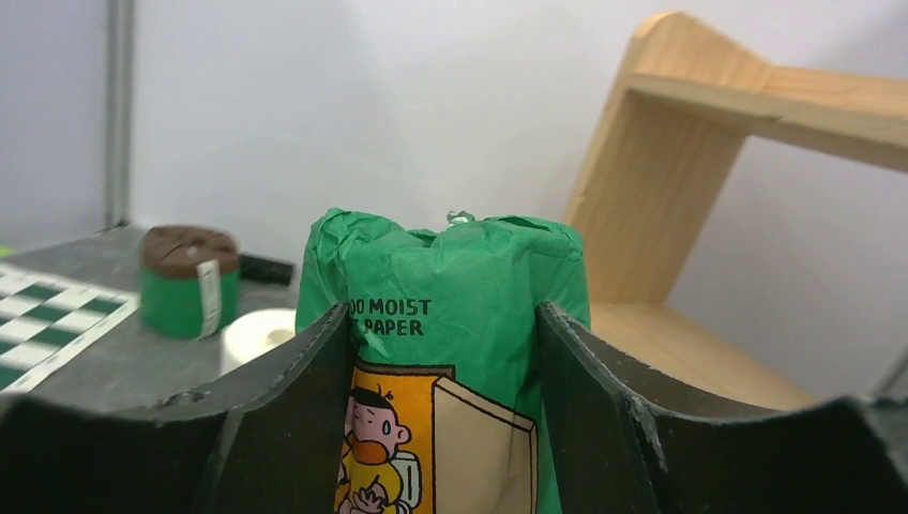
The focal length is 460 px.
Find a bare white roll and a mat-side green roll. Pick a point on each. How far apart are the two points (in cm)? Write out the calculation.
Bare white roll: pixel (262, 329), depth: about 46.8 cm
Mat-side green roll: pixel (191, 256), depth: about 54.6 cm
Offset across the image: about 13.9 cm
Depth offset = 54.6 - 46.8 = 7.8 cm
Distance = sqrt(offset across the image^2 + depth offset^2) = sqrt(13.9^2 + 7.8^2) = 15.9 cm
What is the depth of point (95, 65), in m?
0.717
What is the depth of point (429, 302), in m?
0.130
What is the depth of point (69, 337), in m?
0.519
